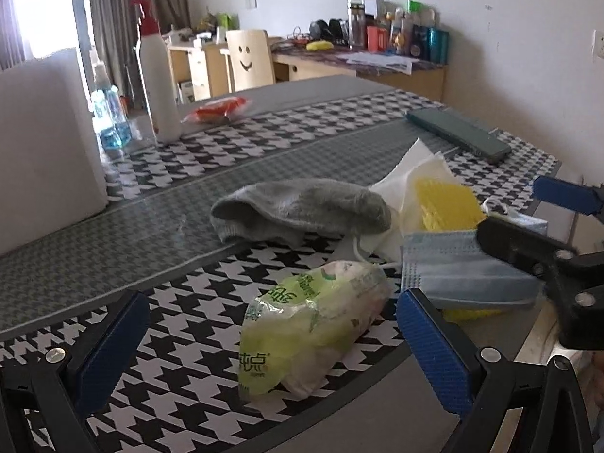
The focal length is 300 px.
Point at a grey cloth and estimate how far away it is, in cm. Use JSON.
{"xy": [268, 210], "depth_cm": 19.9}
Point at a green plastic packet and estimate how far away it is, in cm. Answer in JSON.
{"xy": [306, 323], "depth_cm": 12.4}
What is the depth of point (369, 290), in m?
0.145
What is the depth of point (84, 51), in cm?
275.0
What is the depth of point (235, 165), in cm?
31.2
